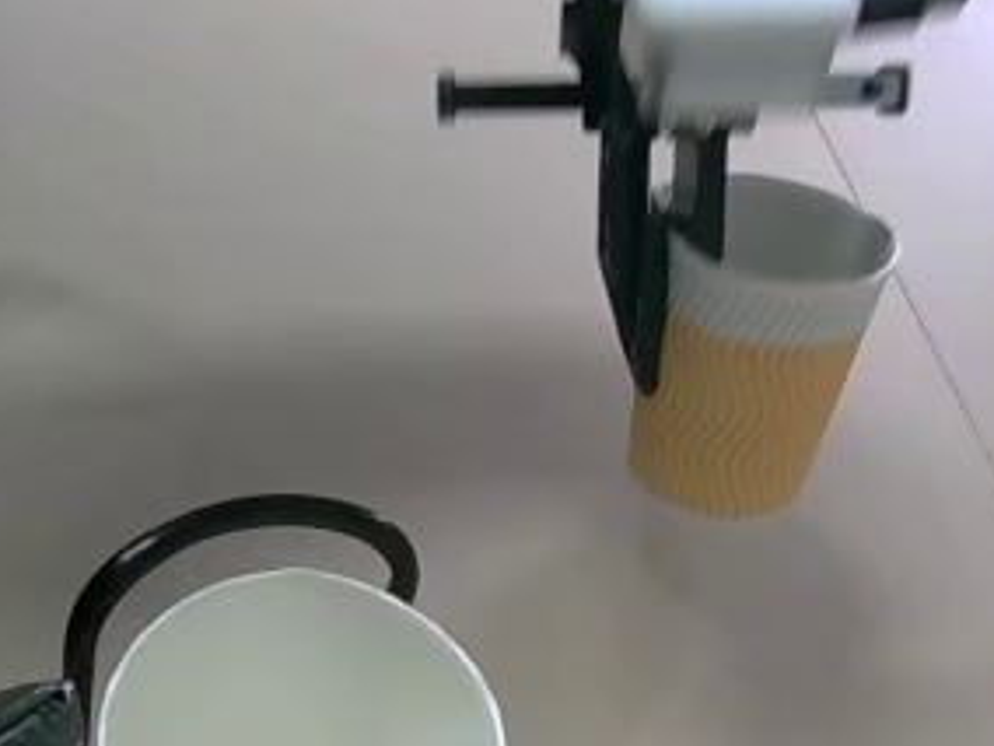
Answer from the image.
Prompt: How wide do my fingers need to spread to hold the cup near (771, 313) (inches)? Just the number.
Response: 2.2

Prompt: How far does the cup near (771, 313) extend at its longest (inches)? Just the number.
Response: 4.0

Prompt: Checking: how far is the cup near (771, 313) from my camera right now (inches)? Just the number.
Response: 14.7

